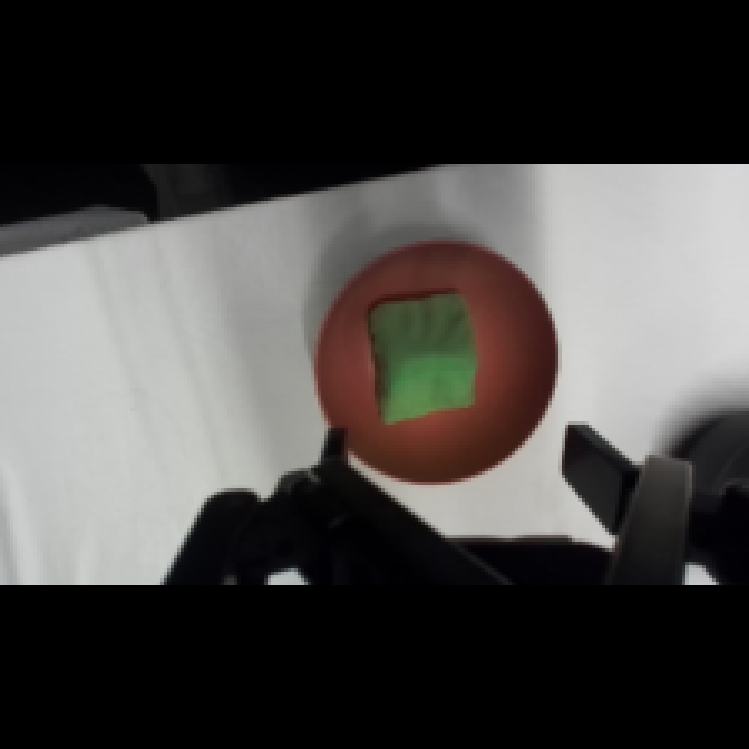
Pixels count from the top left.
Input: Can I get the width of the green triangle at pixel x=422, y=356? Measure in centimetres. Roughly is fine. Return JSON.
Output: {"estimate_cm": 7}
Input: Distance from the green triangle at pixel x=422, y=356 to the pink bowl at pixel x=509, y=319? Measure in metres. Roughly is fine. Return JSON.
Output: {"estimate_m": 0.08}
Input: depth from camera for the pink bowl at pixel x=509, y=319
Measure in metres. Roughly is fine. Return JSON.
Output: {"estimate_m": 0.31}
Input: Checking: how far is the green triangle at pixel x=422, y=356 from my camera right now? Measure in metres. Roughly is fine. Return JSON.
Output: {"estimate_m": 0.30}
